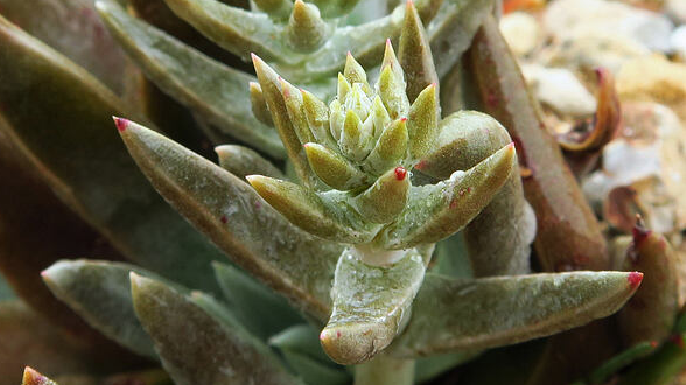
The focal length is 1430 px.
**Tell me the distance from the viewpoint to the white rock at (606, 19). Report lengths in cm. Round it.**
34 cm.

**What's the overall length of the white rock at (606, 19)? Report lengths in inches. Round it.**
1 in.

